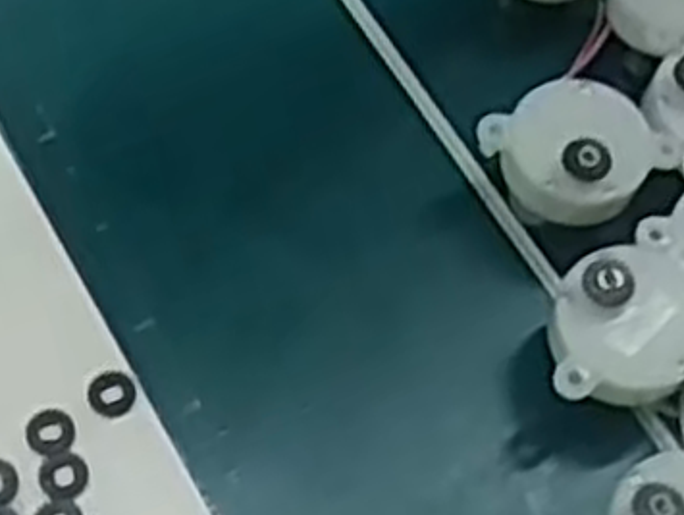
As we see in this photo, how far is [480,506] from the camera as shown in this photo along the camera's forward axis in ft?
0.989

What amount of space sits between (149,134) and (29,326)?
0.058m

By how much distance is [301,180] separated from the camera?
1.101 ft

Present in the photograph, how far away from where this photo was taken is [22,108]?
0.335 m

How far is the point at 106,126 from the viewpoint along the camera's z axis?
0.336 m

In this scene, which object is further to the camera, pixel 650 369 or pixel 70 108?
pixel 70 108

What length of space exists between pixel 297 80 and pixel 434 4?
0.043 metres

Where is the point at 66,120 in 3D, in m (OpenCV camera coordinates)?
(-0.068, -0.034, 0.335)

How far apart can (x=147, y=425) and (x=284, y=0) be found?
119 mm

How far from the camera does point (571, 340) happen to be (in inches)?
11.65

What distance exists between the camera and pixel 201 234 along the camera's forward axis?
0.325m

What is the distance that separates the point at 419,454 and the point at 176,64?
0.115 metres

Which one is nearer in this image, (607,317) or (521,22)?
(607,317)

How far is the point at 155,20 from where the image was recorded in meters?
0.349

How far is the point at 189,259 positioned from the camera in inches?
12.68

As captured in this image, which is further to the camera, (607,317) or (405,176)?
(405,176)

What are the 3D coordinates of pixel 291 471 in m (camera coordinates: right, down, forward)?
(-0.011, 0.046, 0.301)

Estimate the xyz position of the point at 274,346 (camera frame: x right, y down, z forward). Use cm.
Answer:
(-1.5, 2.0, 31.4)

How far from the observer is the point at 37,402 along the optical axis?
0.301 m

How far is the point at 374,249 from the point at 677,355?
2.89 inches

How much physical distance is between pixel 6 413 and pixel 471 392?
0.339ft
